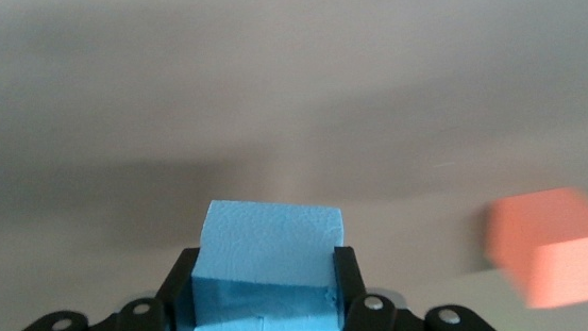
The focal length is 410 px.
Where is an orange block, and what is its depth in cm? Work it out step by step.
Pixel: (563, 248)
Endpoints: (550, 190), (569, 303)
Span in pixels = sqrt((569 - 550)^2 + (303 - 190)^2) = 115 px
Real span: about 8.4 cm
Distance from the camera = focal length * real span / span in pixels = 410 * 8.4 / 115 = 29.9 cm
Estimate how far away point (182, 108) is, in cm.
27.1
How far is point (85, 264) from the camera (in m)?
0.306
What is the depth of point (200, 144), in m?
0.282
